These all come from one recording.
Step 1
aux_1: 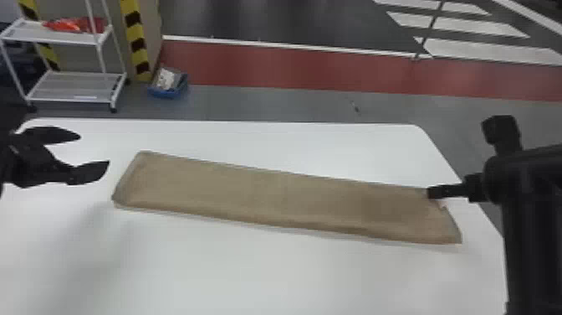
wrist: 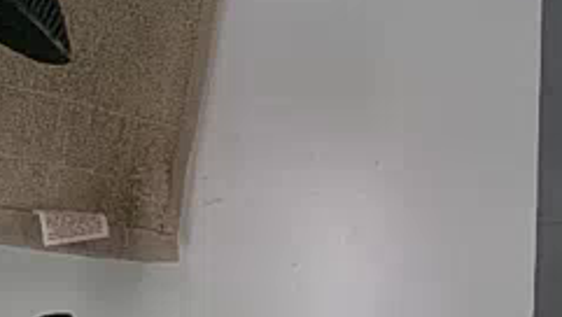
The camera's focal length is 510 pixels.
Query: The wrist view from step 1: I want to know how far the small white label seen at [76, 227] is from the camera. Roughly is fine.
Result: 22 cm
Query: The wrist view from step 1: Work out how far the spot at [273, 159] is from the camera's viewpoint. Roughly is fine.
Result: 30 cm
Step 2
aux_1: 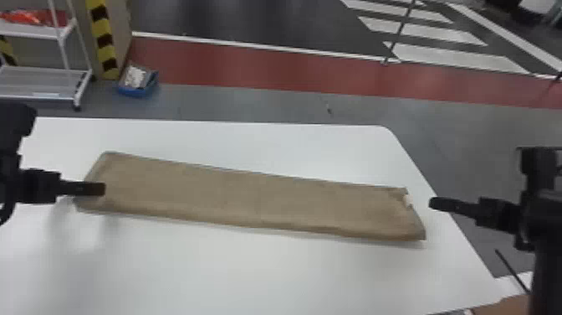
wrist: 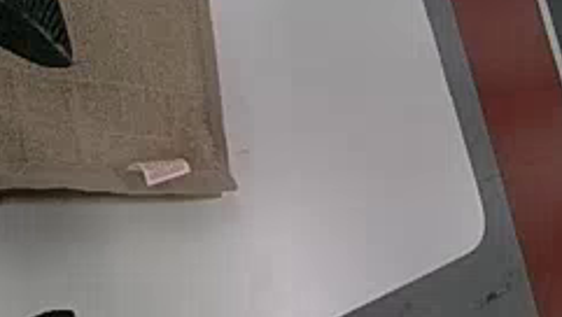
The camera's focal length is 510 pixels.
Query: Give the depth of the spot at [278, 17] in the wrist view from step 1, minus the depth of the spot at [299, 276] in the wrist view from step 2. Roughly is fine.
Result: -6 cm
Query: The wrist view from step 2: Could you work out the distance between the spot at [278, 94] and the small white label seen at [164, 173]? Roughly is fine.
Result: 14 cm
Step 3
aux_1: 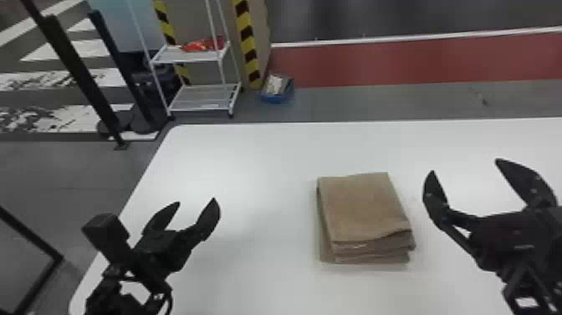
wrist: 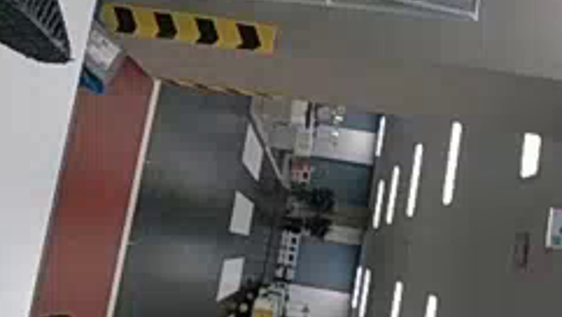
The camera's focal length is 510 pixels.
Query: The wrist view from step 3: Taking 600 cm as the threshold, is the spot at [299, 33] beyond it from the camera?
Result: nope
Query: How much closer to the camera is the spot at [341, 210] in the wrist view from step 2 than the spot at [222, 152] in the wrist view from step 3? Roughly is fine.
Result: 510 cm
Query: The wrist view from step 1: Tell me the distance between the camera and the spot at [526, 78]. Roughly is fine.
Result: 40 cm
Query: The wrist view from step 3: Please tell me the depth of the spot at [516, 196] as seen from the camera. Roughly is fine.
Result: 433 cm
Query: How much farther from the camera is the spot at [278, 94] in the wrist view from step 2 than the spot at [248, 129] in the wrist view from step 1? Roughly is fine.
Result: 10 cm
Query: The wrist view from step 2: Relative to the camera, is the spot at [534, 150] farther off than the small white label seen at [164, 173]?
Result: yep
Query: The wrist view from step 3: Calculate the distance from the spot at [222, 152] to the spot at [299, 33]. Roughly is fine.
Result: 338 cm
